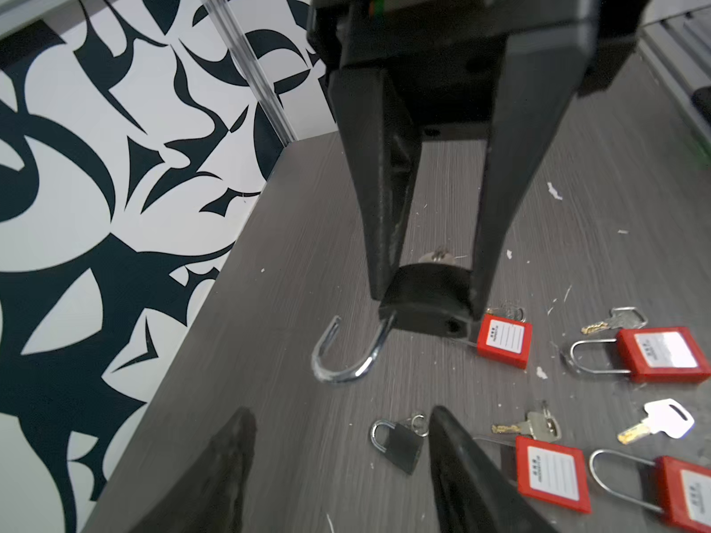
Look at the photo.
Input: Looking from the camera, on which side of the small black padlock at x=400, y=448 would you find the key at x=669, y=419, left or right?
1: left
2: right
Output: 2
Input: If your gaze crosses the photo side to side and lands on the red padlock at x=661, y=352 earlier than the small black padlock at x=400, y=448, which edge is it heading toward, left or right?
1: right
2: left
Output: 2
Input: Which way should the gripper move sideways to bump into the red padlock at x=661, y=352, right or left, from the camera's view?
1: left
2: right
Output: 2
